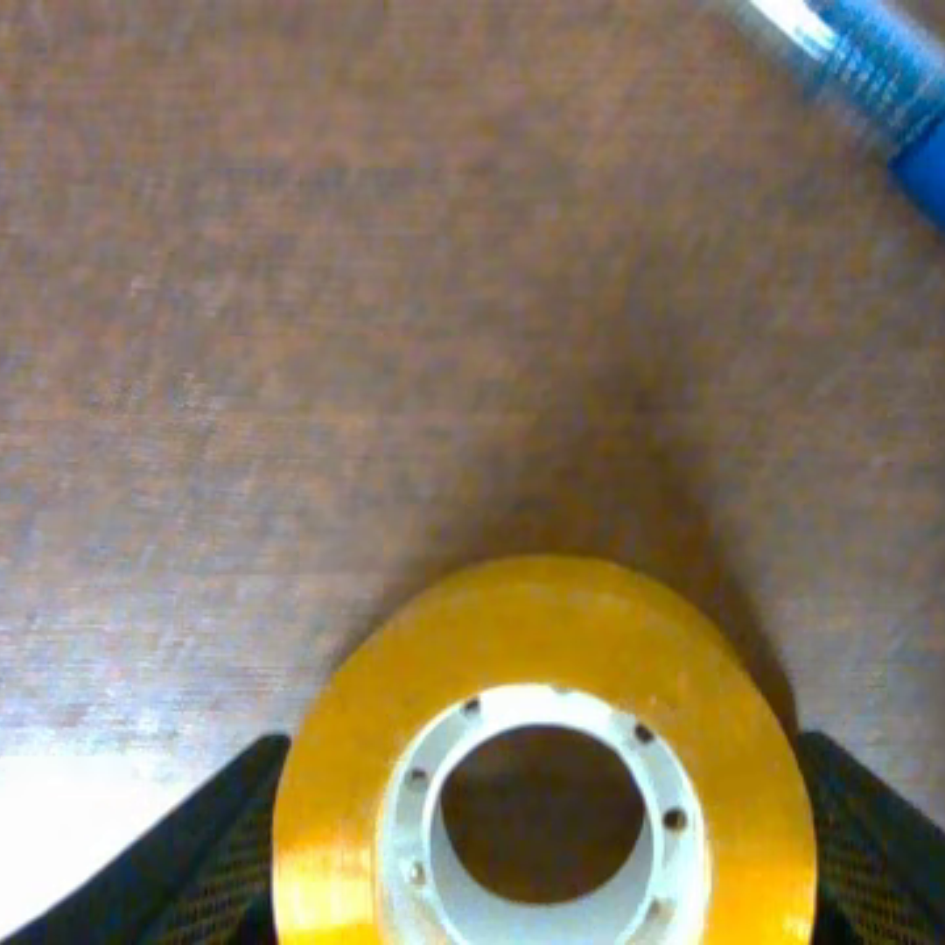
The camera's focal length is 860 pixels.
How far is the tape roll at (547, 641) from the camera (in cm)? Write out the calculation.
True size: about 4.6 cm
Edges: (292, 750), (791, 750)
Size in pixels = 791 - 292 = 499 px
Depth = focal length * true size / size in pixels = 860 * 4.6 / 499 = 7.9 cm
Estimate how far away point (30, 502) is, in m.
0.101
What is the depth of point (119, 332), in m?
0.098
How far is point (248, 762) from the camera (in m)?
0.083
